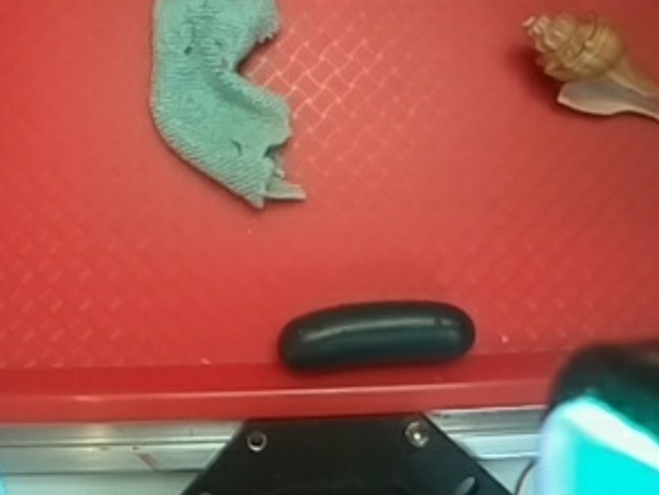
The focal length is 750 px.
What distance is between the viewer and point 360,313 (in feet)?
0.942

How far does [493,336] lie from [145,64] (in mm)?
181

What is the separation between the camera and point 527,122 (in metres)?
0.311

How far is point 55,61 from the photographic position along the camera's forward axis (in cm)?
29.8

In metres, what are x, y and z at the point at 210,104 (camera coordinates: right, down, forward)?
(-0.048, -0.057, 0.296)

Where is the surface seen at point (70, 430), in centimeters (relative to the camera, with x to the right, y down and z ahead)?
(-10.6, 7.6, 30.3)

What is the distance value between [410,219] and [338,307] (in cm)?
4.7

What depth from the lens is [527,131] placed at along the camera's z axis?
0.311 metres

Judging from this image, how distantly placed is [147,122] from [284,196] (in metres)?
0.065

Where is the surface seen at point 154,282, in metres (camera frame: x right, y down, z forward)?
(-0.071, 0.014, 0.299)

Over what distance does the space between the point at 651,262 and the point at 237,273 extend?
6.72 inches

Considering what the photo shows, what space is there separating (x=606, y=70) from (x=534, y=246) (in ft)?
0.249

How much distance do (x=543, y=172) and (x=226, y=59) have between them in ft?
0.454

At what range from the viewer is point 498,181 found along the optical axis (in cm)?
30.9

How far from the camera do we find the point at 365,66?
0.307m

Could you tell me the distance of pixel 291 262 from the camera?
0.994ft

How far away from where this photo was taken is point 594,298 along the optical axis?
310 mm

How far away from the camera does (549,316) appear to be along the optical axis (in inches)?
12.14
